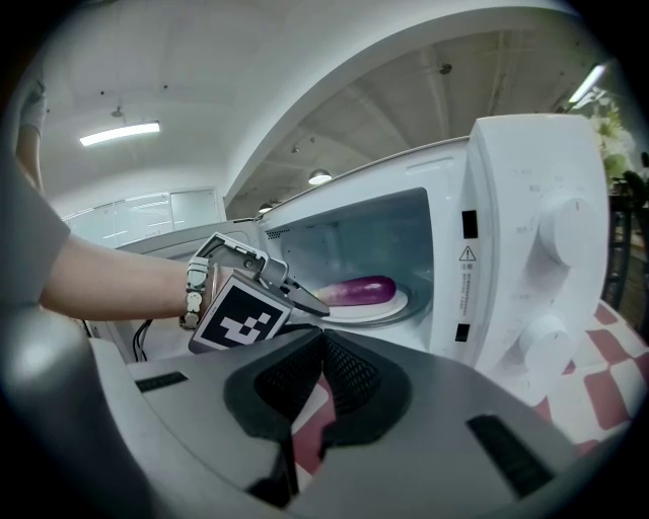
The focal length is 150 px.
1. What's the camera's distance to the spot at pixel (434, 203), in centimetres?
The spot at pixel (434, 203) sits about 10.5 cm away.
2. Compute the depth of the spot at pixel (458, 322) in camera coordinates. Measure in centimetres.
Its depth is about 10.8 cm.
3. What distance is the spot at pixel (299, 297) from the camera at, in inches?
About 7.5 in.
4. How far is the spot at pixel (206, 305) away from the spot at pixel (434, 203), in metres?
Estimated: 0.198 m.
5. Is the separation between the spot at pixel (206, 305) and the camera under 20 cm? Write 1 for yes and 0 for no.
1
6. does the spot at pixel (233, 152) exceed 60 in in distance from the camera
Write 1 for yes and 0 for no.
1
